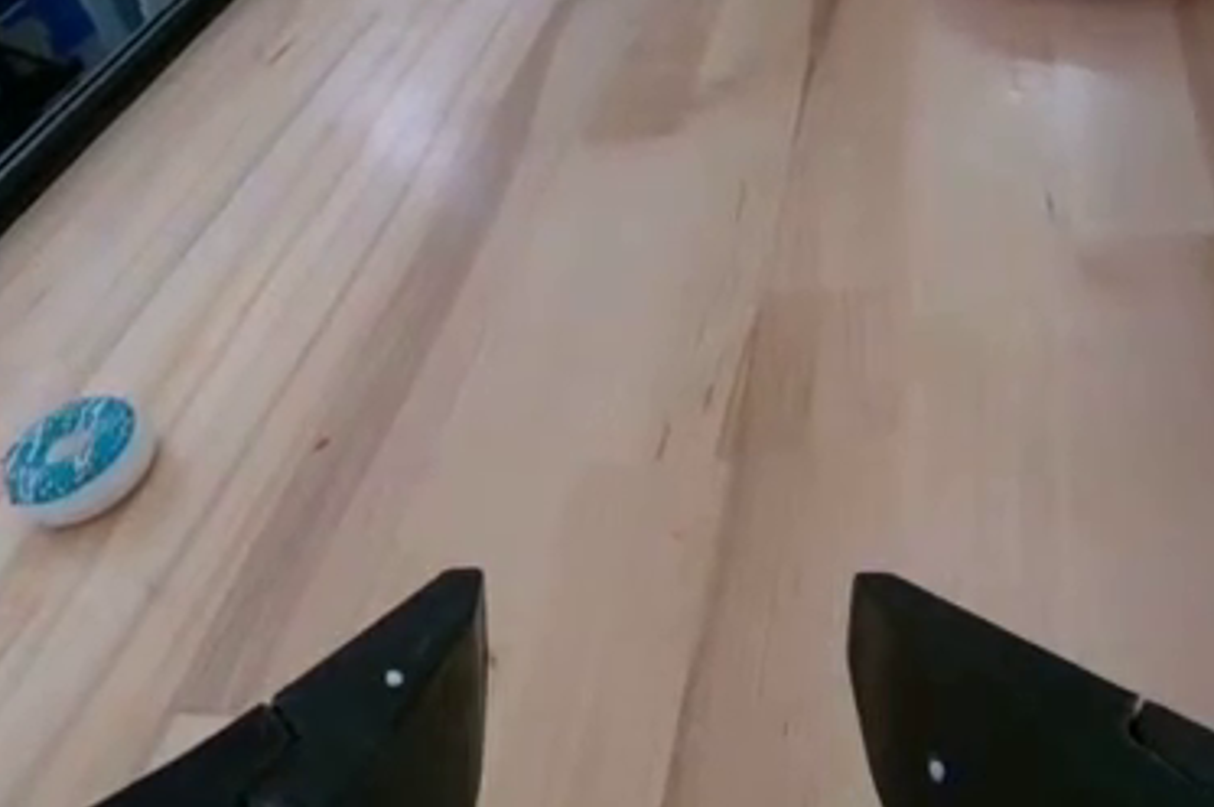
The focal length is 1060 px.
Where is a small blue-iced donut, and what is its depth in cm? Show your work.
Location: (82, 453)
Endpoints: (10, 502), (142, 423)
Apparent span = √((142 − 10)² + (502 − 423)²) = 154 px
Actual span ≈ 4.6 cm
Depth = focal length × actual span ÷ apparent span = 1060 × 4.6 ÷ 154 = 31.7 cm
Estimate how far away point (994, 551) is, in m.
0.245
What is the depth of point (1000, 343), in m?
0.291
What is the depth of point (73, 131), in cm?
56.2
